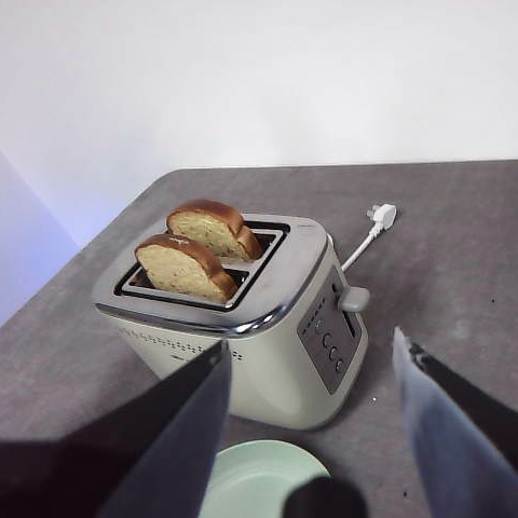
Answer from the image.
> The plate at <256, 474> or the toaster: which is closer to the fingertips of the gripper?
The toaster.
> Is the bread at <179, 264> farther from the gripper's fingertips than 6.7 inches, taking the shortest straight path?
Yes.
